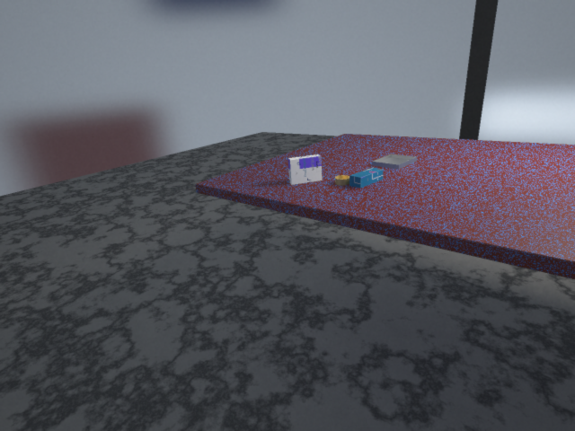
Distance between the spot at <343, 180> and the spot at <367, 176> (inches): 2.5 in
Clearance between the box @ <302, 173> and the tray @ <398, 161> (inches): 8.3 in
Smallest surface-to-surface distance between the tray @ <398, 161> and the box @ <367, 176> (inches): 4.5 in
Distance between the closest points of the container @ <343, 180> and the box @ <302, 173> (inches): 1.8 in
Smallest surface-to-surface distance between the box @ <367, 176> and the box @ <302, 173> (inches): 3.8 in
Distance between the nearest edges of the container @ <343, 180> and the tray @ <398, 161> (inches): 7.3 in
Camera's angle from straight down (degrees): 68°
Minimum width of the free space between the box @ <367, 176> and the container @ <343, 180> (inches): 0.4 in
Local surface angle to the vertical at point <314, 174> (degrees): 0°
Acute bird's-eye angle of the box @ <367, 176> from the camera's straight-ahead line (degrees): 50°
